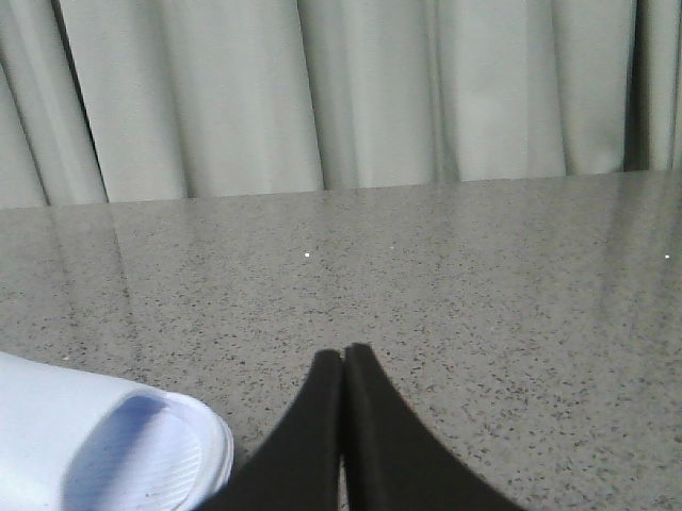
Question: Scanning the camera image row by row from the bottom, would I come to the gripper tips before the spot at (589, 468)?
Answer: no

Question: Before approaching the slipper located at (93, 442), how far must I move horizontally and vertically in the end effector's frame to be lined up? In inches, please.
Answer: 3.7 in to the left and 2.6 in down

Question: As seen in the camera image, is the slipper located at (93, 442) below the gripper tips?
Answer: yes

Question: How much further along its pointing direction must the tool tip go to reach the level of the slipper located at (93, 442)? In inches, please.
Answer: 2.3 in

